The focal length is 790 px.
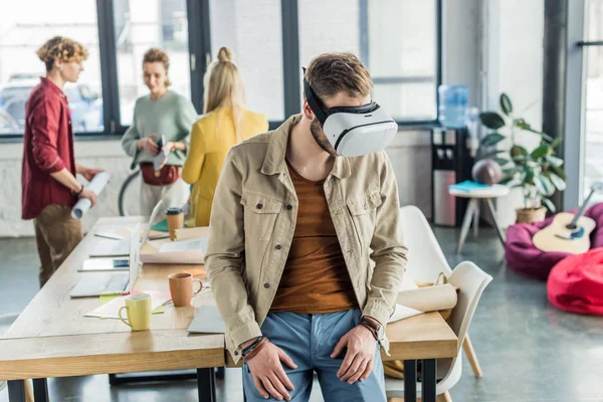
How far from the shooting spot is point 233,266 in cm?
221

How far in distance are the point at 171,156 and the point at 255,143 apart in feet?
9.49

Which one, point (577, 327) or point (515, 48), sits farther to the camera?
point (515, 48)

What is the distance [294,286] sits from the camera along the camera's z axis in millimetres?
2184

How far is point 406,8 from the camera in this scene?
768cm

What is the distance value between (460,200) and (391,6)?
2.02 m

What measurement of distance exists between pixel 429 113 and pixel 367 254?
5822 mm

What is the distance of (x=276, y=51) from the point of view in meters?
7.67

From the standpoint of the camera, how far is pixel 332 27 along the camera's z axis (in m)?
7.69

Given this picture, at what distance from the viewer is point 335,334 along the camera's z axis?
2146 mm

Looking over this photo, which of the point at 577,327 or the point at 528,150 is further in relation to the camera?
the point at 528,150

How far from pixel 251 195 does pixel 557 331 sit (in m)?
2.89

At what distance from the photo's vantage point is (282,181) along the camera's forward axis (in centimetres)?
218

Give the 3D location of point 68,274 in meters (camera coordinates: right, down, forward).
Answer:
(-0.88, 0.28, 2.97)

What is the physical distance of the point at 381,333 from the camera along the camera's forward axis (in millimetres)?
2152

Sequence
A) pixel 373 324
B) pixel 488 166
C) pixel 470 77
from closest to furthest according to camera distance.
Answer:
1. pixel 373 324
2. pixel 488 166
3. pixel 470 77

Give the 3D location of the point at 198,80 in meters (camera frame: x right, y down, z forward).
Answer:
(-0.98, -1.14, 7.51)

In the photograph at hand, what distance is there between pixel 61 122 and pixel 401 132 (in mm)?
4138

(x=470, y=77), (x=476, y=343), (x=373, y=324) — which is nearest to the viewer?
(x=373, y=324)

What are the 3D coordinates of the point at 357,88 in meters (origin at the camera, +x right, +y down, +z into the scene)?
(0.14, -0.29, 2.02)

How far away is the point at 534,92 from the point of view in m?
6.77

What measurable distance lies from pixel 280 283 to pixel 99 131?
228 inches

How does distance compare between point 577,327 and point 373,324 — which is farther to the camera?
point 577,327
